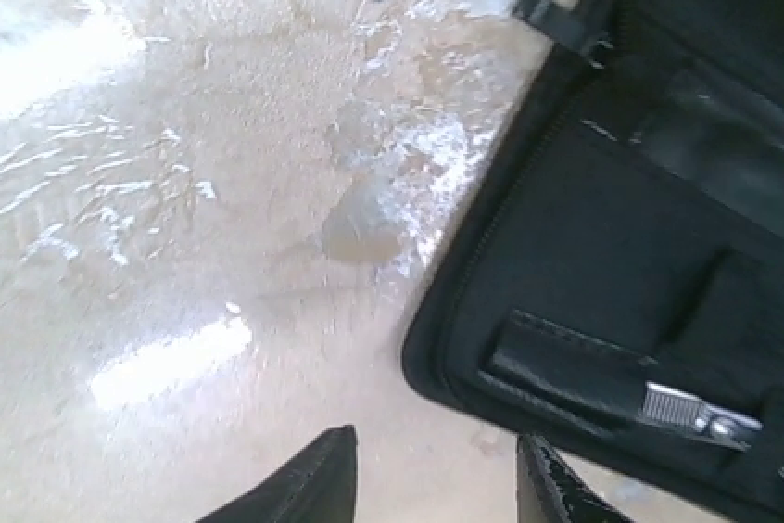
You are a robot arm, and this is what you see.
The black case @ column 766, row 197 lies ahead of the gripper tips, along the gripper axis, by 9 cm.
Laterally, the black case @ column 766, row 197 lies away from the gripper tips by 10 cm right.
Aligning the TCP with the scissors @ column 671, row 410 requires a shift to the right.
